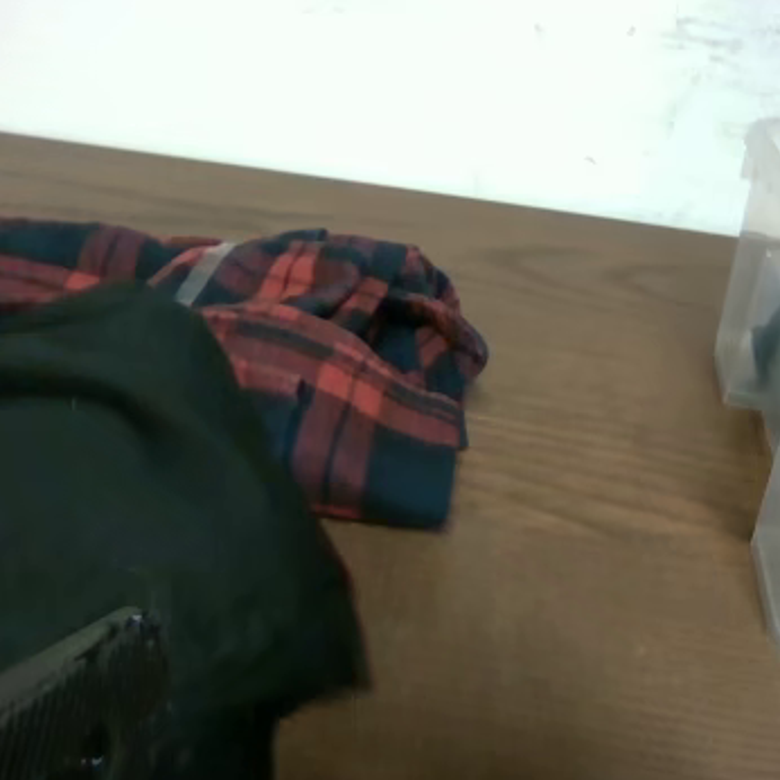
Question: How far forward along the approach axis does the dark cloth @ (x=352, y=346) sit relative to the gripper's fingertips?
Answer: 21.6 cm

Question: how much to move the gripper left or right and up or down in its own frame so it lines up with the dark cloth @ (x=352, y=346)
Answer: 6.3 cm to the left; 5.0 cm down

